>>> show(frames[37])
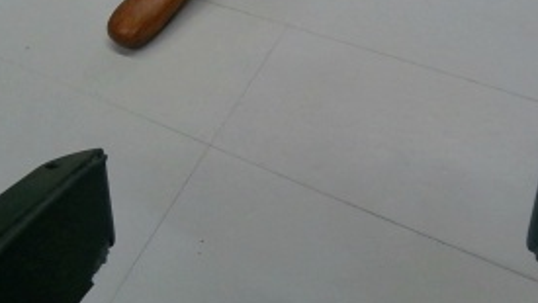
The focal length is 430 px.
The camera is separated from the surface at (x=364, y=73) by 9 inches.
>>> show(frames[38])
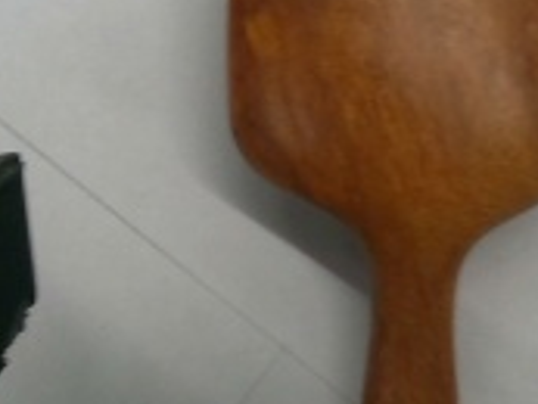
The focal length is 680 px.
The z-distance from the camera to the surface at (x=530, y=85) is 5 inches.
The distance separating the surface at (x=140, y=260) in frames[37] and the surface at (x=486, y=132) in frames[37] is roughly 7 inches.
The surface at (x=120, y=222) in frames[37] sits 8 inches from the camera.
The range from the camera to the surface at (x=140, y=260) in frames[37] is 8 inches.
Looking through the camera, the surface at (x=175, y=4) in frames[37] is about 10 inches away.
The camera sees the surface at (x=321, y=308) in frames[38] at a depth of 7 inches.
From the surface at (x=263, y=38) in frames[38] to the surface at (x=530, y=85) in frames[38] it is 2 inches.
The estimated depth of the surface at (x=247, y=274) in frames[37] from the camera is 8 inches.
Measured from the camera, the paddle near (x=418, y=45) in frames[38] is 5 inches away.
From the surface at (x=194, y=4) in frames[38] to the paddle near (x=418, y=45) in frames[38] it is 3 inches.
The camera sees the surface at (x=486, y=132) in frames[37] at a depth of 8 inches.
